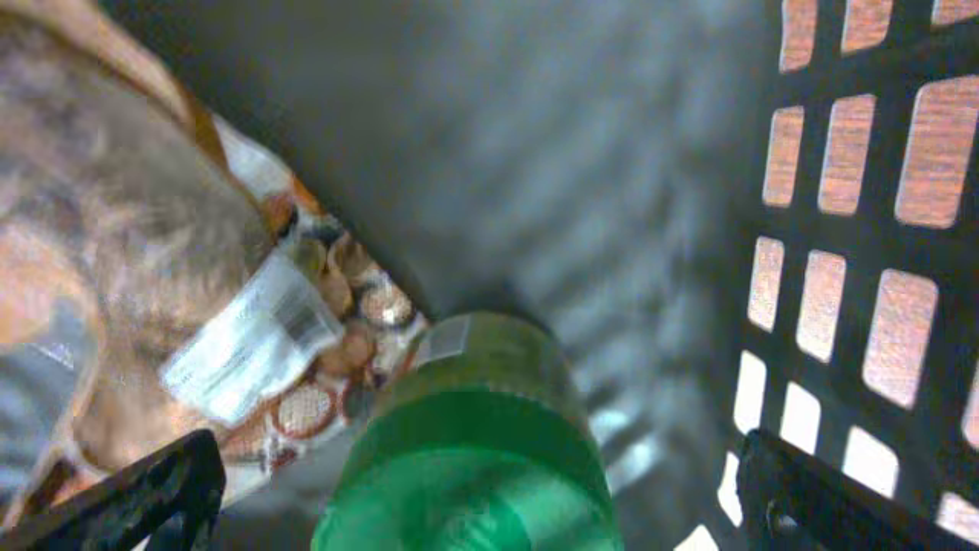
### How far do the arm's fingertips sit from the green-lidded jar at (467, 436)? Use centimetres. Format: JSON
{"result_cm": 0.6}

